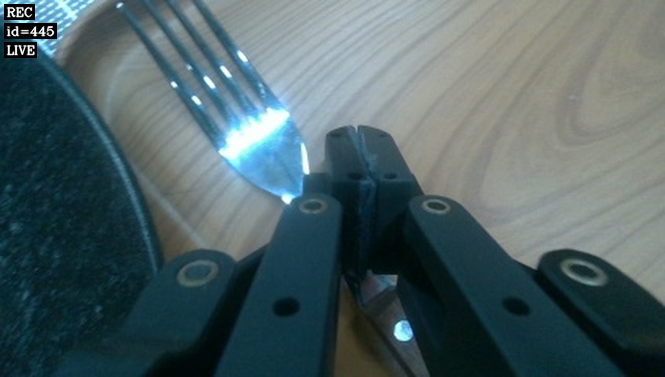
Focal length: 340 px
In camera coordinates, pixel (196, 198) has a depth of 102 mm.
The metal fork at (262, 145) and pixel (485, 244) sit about 67 mm from each other.
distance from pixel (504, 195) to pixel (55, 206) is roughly 130 mm
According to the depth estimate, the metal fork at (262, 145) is 103 mm from the camera.
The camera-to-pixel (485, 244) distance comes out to 67 mm.
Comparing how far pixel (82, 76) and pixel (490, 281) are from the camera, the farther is pixel (82, 76).
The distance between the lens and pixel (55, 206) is 84 mm.
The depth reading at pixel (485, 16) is 116 mm.
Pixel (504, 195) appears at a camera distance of 114 mm.
